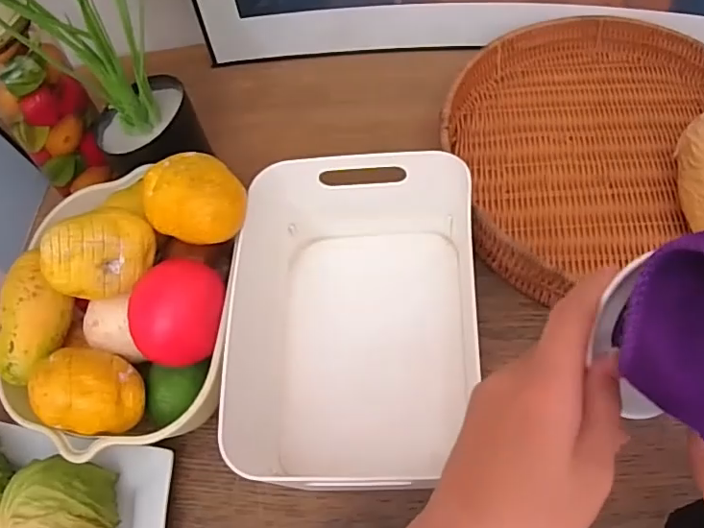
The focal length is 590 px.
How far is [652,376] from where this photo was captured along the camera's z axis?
0.193 metres

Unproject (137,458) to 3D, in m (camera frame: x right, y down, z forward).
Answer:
(-0.177, 0.148, 0.432)

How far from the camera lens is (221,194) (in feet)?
1.315

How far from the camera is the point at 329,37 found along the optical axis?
0.652 meters

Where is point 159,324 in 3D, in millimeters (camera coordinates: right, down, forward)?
(-135, 39, 394)

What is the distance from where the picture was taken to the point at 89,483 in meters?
0.393

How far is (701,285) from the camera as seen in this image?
0.195 m

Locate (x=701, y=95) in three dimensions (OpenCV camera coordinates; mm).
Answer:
(357, -185, 525)

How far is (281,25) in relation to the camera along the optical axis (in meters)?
0.666

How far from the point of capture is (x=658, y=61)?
55.7 centimetres

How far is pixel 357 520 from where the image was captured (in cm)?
39.9

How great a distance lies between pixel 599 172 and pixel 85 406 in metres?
0.469

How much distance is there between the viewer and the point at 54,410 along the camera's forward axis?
373mm
